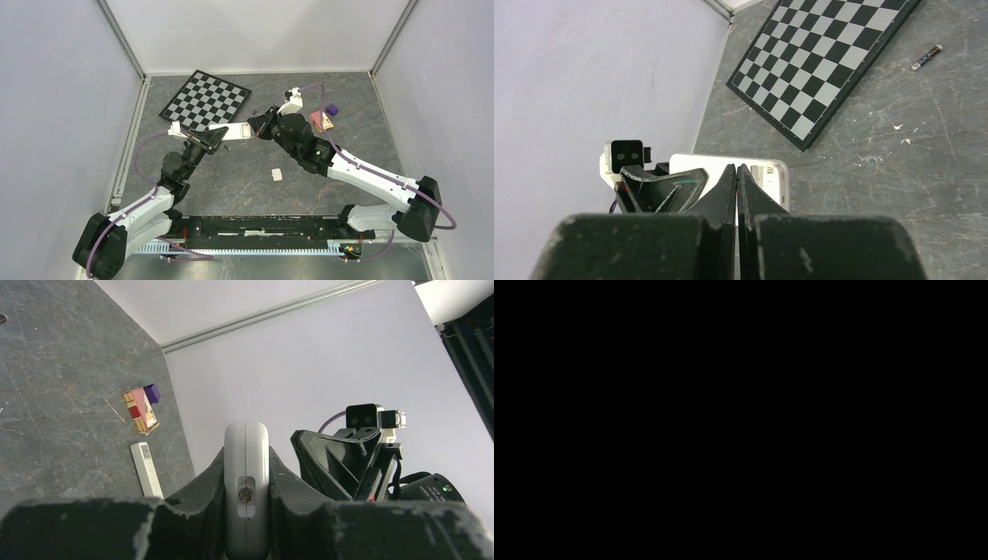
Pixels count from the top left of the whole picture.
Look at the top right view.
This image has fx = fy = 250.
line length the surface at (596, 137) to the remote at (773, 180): 0.58 m.
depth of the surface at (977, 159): 0.29 m.
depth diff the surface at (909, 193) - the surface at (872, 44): -0.07 m.
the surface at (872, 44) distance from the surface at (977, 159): 0.22 m.
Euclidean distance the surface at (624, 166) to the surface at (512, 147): 0.38 m.
